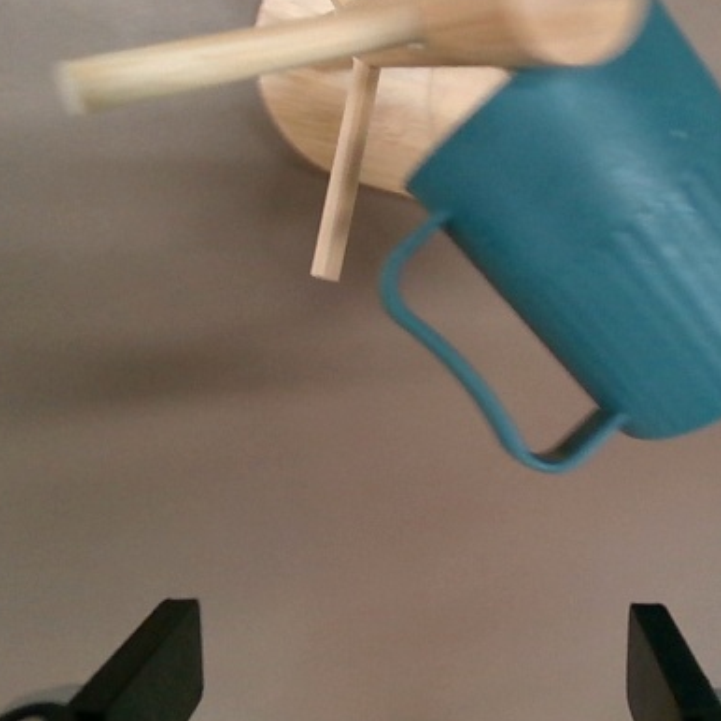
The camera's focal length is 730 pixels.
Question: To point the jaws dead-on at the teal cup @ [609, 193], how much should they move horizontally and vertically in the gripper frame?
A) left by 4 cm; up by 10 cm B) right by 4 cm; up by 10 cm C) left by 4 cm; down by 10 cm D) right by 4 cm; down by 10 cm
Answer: B) right by 4 cm; up by 10 cm

